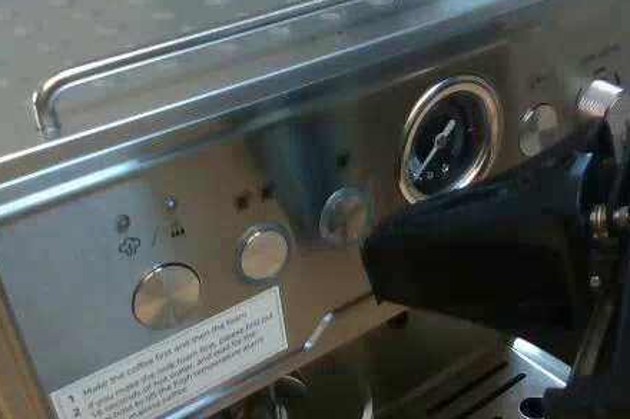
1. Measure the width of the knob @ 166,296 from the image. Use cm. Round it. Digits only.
2
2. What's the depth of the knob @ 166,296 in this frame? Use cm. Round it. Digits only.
23
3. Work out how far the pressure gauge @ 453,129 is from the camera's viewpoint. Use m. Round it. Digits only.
0.28
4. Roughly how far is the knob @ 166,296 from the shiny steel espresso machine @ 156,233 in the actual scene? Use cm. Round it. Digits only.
2
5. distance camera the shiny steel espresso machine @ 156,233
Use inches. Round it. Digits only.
9
